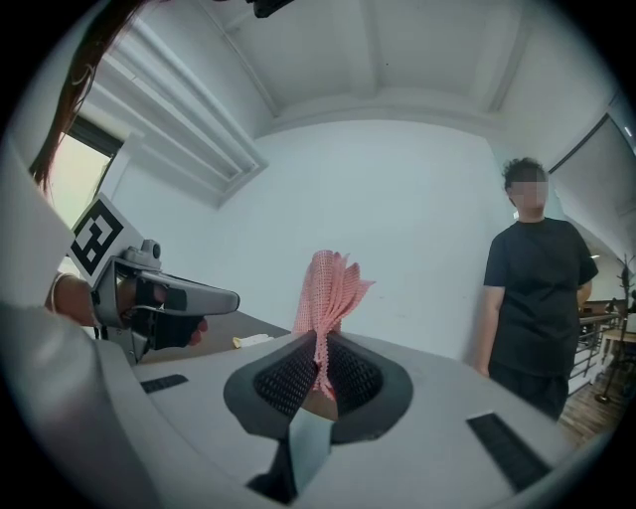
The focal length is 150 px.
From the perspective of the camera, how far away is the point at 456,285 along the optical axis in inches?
28.24

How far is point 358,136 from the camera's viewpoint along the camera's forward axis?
44.68 inches

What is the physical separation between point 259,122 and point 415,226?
2325mm

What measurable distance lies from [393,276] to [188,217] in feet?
5.687

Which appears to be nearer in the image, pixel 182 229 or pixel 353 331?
pixel 353 331

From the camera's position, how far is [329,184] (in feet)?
3.572

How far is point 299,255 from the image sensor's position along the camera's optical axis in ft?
3.361

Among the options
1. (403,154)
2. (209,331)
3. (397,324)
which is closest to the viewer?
(209,331)

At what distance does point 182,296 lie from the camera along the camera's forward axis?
102mm

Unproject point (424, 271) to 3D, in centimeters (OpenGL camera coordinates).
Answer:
(62.5, -9.9, -79.3)

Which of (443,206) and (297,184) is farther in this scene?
(297,184)

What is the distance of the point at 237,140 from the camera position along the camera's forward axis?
1021 millimetres

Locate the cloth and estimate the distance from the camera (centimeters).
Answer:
(327, 297), 11.6 centimeters

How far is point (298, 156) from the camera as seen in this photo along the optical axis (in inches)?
49.36

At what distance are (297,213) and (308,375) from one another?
3.626 feet

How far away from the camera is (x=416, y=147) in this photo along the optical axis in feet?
3.176

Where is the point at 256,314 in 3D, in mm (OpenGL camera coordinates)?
(-461, -436, -1019)

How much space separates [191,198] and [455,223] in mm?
2142
